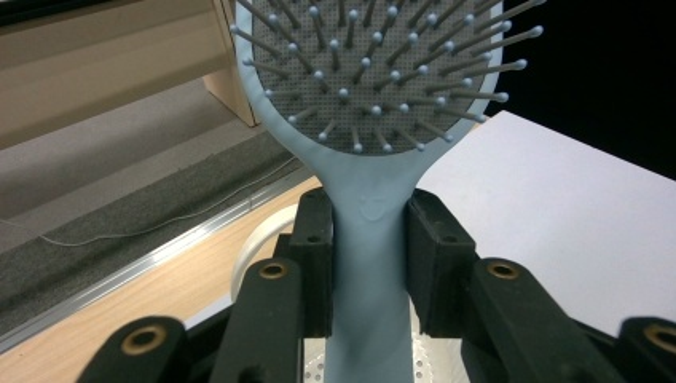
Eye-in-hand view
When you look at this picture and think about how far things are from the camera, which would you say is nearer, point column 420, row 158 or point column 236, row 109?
point column 420, row 158

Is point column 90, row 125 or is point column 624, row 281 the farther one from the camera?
point column 90, row 125

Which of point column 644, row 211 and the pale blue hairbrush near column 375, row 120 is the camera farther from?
point column 644, row 211

